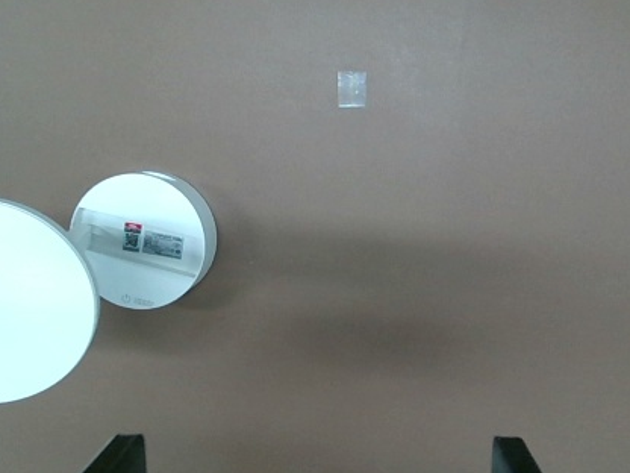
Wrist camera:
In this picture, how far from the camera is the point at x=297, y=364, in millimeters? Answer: 551 millimeters
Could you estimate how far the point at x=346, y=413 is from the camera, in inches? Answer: 21.8 inches
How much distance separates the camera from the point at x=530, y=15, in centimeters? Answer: 47.8 centimeters
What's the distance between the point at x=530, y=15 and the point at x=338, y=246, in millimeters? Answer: 257 millimeters
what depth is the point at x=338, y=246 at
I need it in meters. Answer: 0.528 meters
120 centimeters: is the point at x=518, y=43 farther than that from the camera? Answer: No
